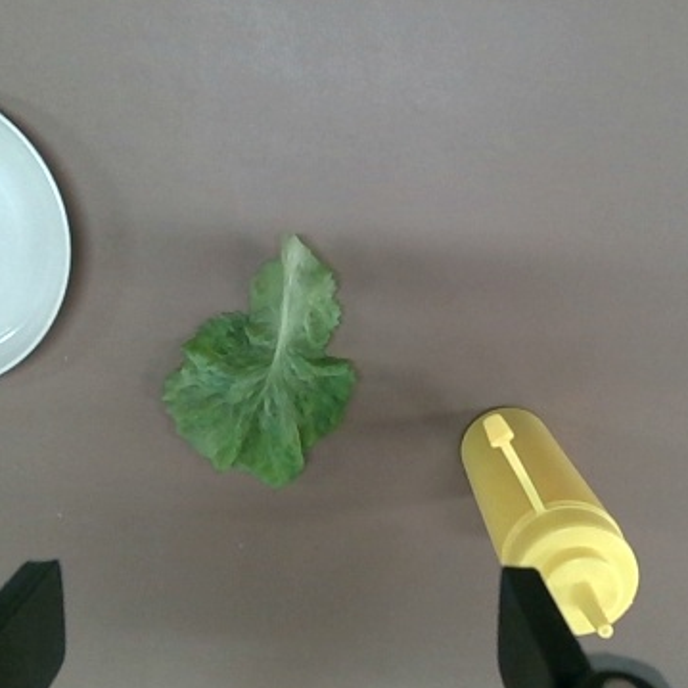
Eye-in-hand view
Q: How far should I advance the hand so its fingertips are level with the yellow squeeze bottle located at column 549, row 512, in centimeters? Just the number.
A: 20
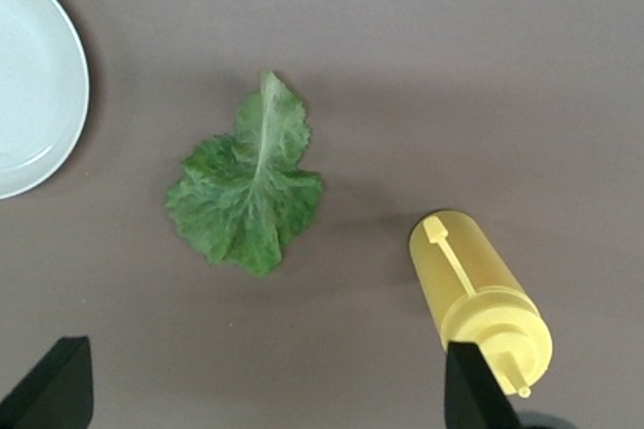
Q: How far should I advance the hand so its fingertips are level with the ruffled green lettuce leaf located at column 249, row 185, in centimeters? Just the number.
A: 32
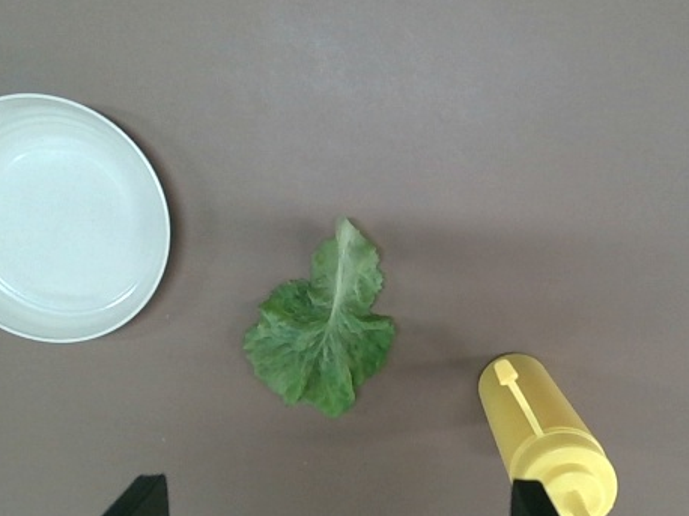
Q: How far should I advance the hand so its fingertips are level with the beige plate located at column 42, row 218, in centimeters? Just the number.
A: 33
